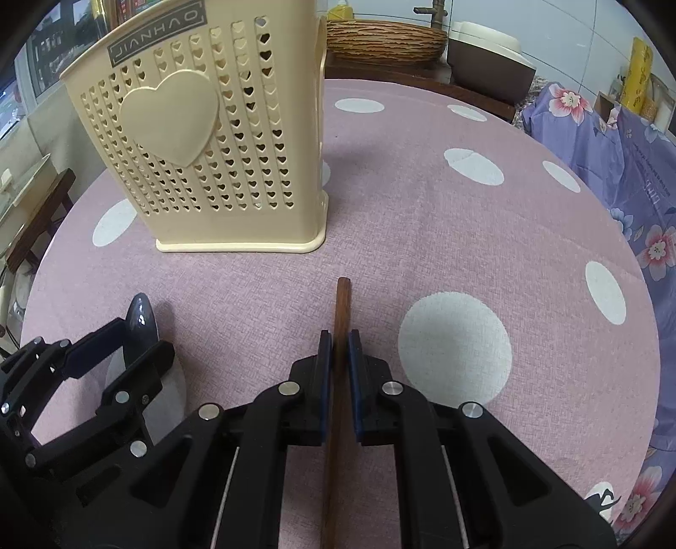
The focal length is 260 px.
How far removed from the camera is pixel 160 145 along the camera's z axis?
9.3cm

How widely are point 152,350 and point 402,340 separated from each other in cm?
12.9

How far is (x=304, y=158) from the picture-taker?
0.364 feet

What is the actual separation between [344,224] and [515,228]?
14.6 centimetres

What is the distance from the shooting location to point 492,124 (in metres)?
0.318

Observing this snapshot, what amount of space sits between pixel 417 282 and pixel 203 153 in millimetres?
137

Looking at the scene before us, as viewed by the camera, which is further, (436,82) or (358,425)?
(436,82)

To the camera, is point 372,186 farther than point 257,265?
Yes

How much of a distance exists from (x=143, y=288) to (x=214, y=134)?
4.85 inches

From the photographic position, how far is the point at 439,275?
15.4 centimetres

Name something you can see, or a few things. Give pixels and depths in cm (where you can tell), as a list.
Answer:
- woven basket (384, 40)
- brown wooden chopstick (341, 304): 13.9 cm
- purple flowered cloth (612, 148)

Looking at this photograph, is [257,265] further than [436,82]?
No

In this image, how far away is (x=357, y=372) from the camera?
87 mm

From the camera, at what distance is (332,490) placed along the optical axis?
8.7cm

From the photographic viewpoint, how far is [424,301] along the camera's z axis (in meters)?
0.144

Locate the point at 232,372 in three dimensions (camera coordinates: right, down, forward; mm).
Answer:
(-55, 52, 120)

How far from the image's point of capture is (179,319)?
13.6 cm

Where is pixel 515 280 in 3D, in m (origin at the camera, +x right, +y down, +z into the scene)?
(0.123, 0.005, 0.151)
